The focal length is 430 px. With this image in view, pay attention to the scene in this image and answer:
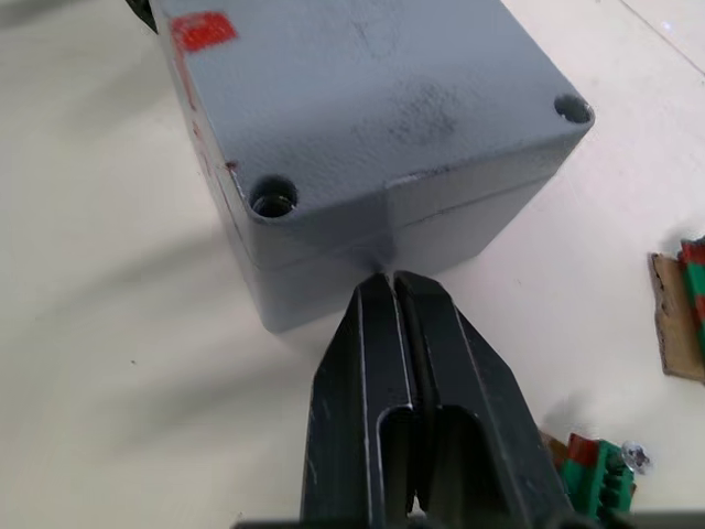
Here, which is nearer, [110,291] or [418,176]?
[418,176]

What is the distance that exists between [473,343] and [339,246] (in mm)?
28

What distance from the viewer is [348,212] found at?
67mm

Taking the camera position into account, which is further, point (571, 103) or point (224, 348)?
point (224, 348)

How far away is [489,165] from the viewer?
0.073 m

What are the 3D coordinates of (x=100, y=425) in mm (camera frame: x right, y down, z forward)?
(-55, 36, 93)

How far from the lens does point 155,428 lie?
95mm

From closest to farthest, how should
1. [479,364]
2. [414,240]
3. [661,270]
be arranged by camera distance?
[479,364] < [414,240] < [661,270]

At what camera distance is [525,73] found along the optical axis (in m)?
0.080

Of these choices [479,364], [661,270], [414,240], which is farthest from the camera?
[661,270]

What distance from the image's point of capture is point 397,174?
0.220ft

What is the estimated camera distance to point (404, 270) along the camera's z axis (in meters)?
0.104

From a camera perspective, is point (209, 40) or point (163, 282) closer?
point (209, 40)

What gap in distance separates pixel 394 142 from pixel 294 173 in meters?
0.017

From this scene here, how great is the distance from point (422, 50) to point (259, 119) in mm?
35

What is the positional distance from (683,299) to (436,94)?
0.358ft

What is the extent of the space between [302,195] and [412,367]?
3.2 cm

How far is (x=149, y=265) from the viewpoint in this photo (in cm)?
11.0

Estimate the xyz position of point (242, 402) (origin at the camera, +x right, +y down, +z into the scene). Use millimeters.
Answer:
(-26, 33, 100)

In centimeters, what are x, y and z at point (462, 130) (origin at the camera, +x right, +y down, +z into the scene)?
(1.8, -2.2, 7.2)

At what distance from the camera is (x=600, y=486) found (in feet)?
0.316

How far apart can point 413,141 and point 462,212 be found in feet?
0.073

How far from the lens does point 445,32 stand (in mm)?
83
